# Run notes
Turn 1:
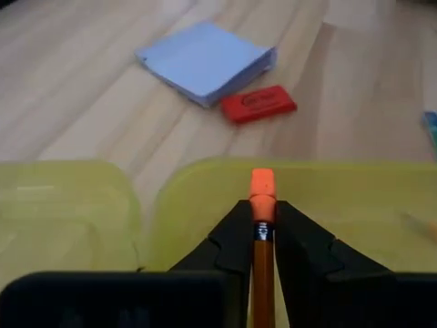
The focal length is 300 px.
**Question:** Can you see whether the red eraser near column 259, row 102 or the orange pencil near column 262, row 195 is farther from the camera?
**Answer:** the red eraser

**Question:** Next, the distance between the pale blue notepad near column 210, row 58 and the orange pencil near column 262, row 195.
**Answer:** 14.7cm

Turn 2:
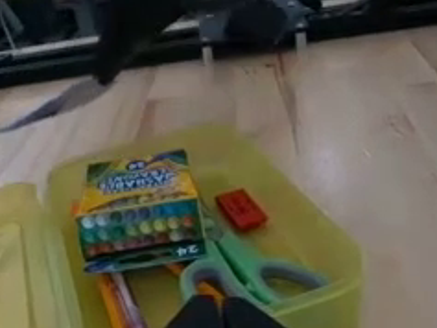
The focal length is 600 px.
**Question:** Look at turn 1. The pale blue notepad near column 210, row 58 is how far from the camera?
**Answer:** 21.7cm

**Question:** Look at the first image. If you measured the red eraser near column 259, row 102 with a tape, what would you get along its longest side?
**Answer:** 4.8cm

